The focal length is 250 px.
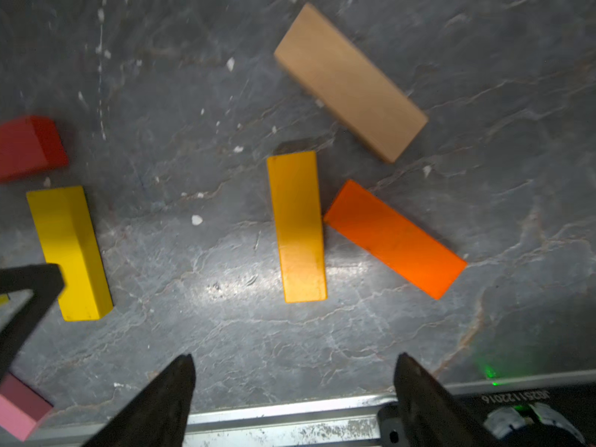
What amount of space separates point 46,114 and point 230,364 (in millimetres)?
213

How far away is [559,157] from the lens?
5.96 inches

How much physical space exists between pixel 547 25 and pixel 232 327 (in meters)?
0.268

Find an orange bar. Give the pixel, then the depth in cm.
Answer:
(394,237), 15.6 cm

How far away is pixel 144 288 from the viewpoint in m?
0.195

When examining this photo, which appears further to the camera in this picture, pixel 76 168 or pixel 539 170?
pixel 76 168

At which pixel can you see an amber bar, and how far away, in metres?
(298,228), 0.160 metres

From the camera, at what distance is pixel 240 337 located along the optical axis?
197 mm

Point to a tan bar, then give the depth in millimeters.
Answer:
(349, 81), 141 millimeters

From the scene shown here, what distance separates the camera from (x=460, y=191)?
16.1cm

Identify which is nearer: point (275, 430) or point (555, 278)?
point (555, 278)

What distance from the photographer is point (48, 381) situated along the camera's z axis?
0.224 meters

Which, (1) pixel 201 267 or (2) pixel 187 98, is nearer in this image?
(2) pixel 187 98

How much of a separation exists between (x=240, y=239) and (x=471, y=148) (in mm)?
161

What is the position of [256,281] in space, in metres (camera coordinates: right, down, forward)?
(-0.031, 0.040, 0.186)

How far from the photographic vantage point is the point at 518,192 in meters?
0.158

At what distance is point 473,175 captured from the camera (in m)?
0.158

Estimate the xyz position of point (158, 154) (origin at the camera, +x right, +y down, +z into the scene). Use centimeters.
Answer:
(-9.5, -4.4, 17.3)

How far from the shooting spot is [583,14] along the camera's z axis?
0.445ft

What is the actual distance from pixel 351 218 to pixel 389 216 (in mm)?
23
